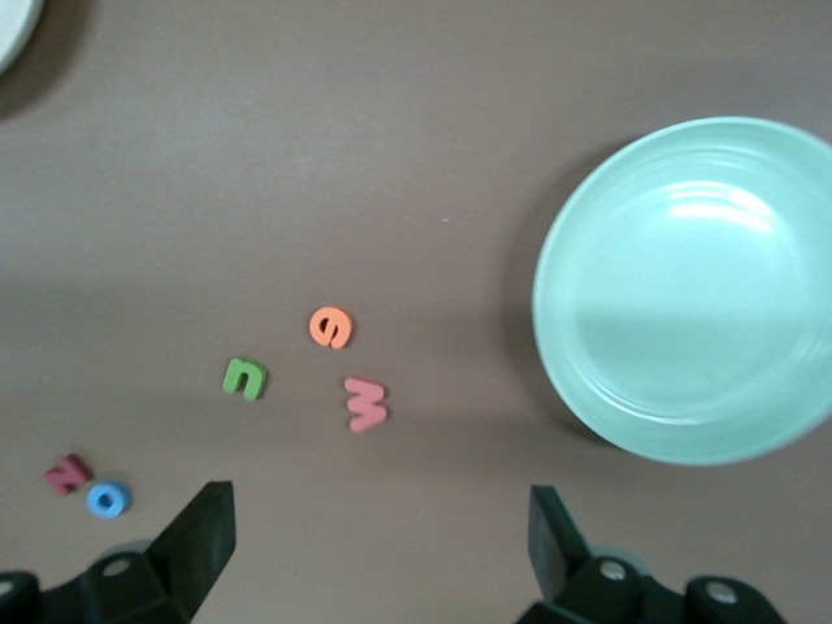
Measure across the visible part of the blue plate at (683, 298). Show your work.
Real size ~ 19.7 cm
Edges: (682, 124), (682, 463)
Size in pixels = 463 - 124 = 339 px
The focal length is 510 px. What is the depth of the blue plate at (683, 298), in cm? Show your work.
Depth = focal length * real size / size in pixels = 510 * 19.7 / 339 = 29.6 cm
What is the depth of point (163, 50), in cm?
29.7
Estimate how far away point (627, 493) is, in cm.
33.1
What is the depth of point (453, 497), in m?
0.337
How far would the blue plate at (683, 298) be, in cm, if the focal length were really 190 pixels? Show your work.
Depth = focal length * real size / size in pixels = 190 * 19.7 / 339 = 11.0 cm
